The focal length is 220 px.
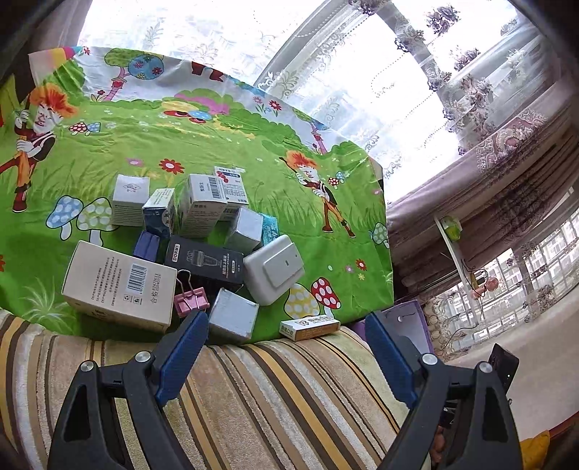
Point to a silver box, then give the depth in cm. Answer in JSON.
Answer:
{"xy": [233, 316], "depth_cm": 20.4}

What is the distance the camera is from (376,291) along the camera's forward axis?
1.439 feet

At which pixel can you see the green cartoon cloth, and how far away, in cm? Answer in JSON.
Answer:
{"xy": [224, 144], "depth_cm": 39.1}

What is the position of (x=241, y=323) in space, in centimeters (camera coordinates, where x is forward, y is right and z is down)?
(20.5, -4.2, 7.1)

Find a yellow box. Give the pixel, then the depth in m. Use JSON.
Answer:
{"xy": [309, 327], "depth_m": 0.252}

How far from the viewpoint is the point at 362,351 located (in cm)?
25.8

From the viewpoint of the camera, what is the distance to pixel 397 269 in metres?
1.81

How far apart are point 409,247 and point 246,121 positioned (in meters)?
1.57

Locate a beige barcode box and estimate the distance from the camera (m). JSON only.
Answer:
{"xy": [119, 285], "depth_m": 0.137}

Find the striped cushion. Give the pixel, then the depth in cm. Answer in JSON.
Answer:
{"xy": [253, 404], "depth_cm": 13.8}

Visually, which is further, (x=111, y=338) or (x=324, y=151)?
(x=324, y=151)

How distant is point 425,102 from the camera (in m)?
0.60

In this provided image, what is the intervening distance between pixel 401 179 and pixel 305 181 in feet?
2.56

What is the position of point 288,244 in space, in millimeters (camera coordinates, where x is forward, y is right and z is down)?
(292, 4, -7)

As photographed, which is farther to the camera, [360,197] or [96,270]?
[360,197]

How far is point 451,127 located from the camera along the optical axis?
716 millimetres

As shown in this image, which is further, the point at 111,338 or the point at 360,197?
the point at 360,197

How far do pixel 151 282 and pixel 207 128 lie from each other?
14.38 inches

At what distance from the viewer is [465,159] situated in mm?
793

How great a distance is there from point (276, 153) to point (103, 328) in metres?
0.48

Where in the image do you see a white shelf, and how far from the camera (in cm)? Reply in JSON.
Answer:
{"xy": [452, 246], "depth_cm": 98.3}

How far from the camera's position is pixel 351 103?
0.64 m

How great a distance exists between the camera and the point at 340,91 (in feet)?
1.95
